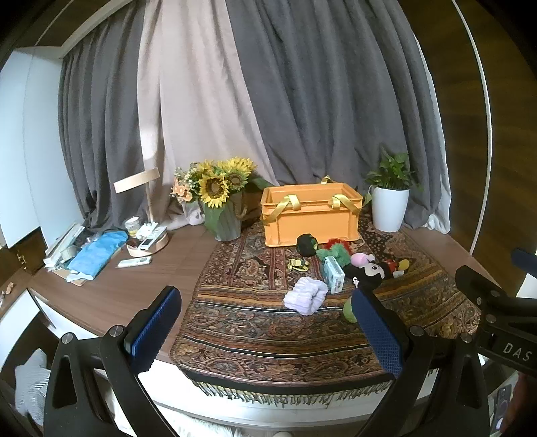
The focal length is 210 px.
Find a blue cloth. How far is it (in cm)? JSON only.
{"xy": [97, 252], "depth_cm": 63.8}
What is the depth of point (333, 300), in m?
0.399
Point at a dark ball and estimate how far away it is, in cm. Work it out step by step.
Position in the image: (306, 244)
Opposite edges: (296, 245), (318, 245)
Size in the image = 318 − 296 = 22 px
Physical size ≈ 5.9 cm
Depth = focal length × physical size ÷ size in the image = 210 × 5.9 ÷ 22 = 56.3 cm
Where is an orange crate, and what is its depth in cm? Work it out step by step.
Position in the image: (310, 215)
Opposite edges: (260, 216), (361, 207)
Size in the image = √((361 − 260)² + (216 − 207)²) = 101 px
Physical size ≈ 29.4 cm
Depth = focal length × physical size ÷ size in the image = 210 × 29.4 ÷ 101 = 61.1 cm
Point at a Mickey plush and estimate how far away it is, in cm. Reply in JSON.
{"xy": [369, 270], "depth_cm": 39.6}
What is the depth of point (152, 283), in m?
0.512
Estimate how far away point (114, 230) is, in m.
0.841
